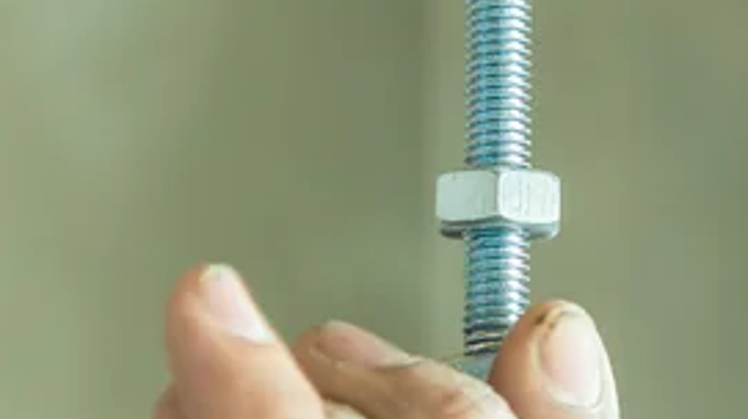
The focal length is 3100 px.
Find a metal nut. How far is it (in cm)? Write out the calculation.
Pixel: (500, 202)
Endpoints: (440, 199), (561, 202)
Size in the image = √((561 − 440)² + (202 − 199)²) = 121 px
Physical size ≈ 1.8 cm
Depth = focal length × physical size / size in the image = 3100 × 1.8 / 121 = 46.1 cm
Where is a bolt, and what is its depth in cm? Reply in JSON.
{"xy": [495, 111], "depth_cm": 47.2}
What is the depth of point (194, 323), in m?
0.432
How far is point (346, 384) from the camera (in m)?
0.455
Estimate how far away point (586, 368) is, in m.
0.468
